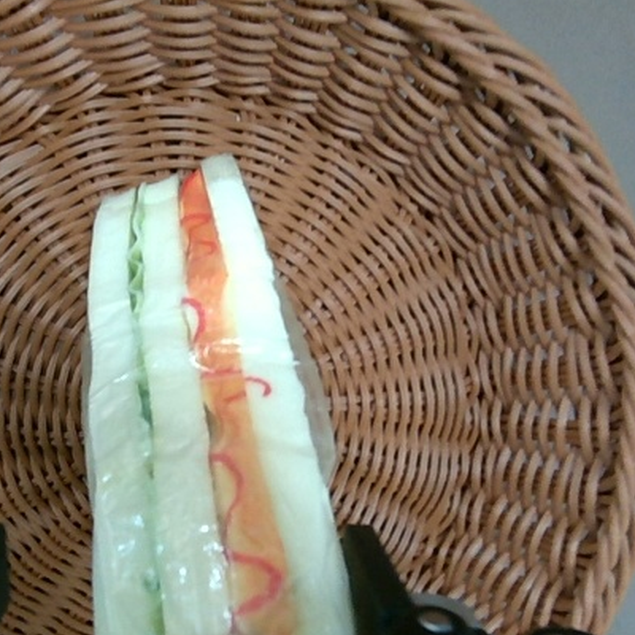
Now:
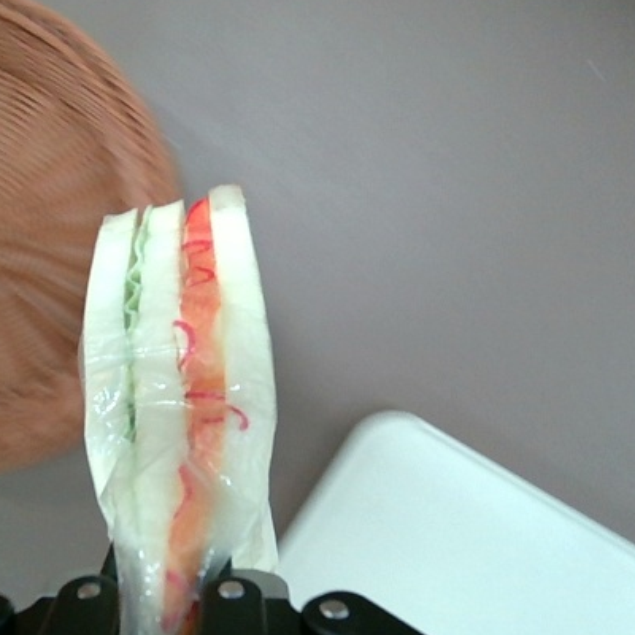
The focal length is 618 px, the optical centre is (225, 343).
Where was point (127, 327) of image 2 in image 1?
moved
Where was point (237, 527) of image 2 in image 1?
moved
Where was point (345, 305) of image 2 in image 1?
out of view
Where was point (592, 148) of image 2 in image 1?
out of view
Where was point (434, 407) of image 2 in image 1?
out of view
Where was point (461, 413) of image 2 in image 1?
out of view
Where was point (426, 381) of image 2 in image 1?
out of view
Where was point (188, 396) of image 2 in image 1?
moved
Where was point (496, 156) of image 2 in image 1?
out of view
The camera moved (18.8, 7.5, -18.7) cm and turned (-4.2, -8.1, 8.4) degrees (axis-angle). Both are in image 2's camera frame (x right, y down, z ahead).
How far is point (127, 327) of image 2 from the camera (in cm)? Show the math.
In image 1: it moved, so can't triangulate
Depth by eye ≈ 16.8 cm
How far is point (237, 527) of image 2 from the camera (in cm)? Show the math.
In image 1: it moved, so can't triangulate
Depth by eye ≈ 13.4 cm
